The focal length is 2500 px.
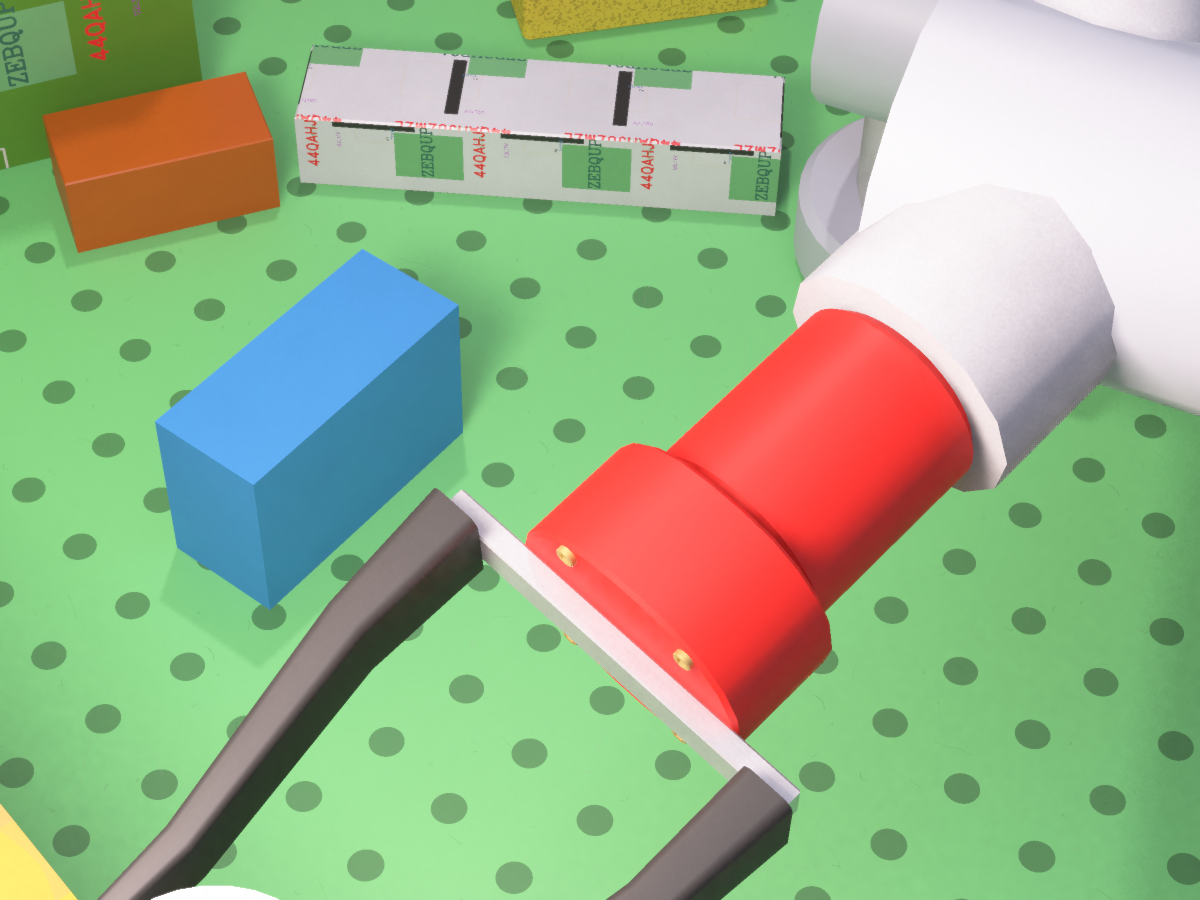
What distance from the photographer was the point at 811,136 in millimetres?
1070

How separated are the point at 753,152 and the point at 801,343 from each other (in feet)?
1.532

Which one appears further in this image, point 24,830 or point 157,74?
point 157,74

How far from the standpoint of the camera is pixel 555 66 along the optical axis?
1.041 metres

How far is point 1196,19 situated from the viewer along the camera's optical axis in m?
0.580

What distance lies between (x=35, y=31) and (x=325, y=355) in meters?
0.219

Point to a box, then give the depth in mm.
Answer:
(541, 129), 1016 mm

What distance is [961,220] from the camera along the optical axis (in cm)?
55.4

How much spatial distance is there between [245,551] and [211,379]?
2.43 inches

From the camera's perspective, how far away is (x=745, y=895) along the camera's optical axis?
826 mm

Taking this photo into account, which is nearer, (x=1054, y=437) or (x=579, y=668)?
(x=579, y=668)

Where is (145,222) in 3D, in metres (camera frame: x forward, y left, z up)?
(1.016, 0.184, 0.092)

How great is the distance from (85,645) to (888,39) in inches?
14.18

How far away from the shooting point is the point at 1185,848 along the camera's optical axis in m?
0.841

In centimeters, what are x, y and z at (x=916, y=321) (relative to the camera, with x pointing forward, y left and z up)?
(54.2, -6.8, 2.8)

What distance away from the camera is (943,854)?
838mm

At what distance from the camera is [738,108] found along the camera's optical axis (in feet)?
3.366

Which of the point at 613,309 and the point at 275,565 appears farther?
the point at 613,309
